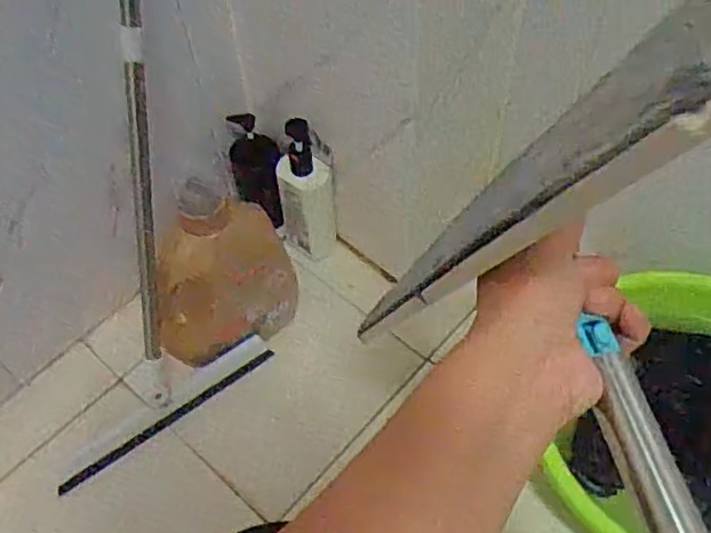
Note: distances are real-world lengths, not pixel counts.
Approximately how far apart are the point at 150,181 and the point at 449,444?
0.53 meters

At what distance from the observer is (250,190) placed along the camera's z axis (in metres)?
0.97

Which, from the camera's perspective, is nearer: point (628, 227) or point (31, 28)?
point (31, 28)

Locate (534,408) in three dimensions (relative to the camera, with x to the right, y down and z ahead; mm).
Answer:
(77, 61, 294)

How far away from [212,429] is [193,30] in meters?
0.50

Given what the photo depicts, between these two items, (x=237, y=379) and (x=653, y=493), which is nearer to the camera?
(x=653, y=493)

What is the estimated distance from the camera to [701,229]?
0.79 meters

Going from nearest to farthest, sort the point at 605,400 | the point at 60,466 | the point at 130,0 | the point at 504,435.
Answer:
the point at 504,435 < the point at 605,400 < the point at 130,0 < the point at 60,466

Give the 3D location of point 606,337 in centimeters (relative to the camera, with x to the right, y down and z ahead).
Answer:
(12.5, 3.5, 34.2)

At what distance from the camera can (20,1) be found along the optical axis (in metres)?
0.55

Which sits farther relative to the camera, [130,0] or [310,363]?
[310,363]

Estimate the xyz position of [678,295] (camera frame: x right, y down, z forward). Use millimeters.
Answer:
(363, 33, 774)

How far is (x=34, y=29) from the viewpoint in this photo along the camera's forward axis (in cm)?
56.7

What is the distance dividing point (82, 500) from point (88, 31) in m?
0.53

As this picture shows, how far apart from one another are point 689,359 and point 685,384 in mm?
29

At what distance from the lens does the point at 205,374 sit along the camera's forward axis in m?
0.87

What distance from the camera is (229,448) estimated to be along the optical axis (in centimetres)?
90.5

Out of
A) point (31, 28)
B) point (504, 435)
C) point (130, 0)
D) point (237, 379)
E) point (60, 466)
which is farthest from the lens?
point (237, 379)

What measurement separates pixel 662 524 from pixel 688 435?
0.52 metres

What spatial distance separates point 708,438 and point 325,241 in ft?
1.76

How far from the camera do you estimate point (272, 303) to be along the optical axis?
2.952 ft

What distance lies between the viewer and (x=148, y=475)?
0.85 m

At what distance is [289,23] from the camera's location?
0.83m
